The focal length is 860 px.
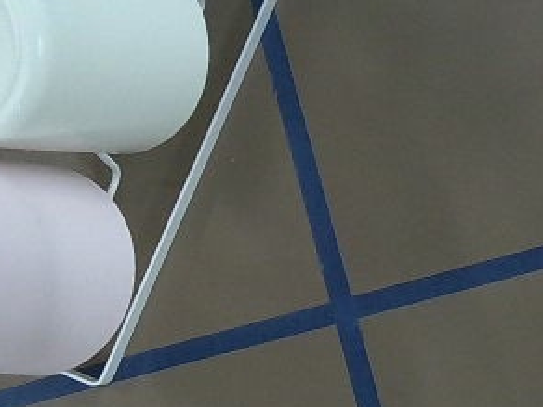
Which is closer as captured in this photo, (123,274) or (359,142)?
(123,274)

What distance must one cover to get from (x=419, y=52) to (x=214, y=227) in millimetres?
122

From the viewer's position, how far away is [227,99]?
40.4cm

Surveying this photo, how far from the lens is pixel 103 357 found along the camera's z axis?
39.0cm

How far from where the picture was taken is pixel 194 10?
31.0 cm

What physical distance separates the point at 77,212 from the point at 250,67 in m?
0.145

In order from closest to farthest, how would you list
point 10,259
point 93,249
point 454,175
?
1. point 10,259
2. point 93,249
3. point 454,175

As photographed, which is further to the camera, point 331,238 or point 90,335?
point 331,238

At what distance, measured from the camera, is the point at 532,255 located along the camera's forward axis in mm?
374

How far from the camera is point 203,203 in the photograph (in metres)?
0.398

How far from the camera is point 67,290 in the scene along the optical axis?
0.896 feet

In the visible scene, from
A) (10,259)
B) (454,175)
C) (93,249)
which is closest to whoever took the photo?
(10,259)

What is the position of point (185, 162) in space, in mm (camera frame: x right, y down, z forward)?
(-39, -18, 401)

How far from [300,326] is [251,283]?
0.096 ft

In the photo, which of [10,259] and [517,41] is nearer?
[10,259]

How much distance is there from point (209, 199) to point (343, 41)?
0.311 feet

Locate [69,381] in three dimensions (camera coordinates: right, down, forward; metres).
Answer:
(-0.091, 0.081, 0.392)

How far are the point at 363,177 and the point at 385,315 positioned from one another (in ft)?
0.206

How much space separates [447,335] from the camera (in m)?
0.373

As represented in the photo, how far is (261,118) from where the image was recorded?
1.315ft

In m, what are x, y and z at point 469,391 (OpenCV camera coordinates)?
(0.086, 0.082, 0.368)

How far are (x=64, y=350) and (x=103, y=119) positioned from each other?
3.02 inches

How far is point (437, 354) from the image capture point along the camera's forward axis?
37.2 centimetres
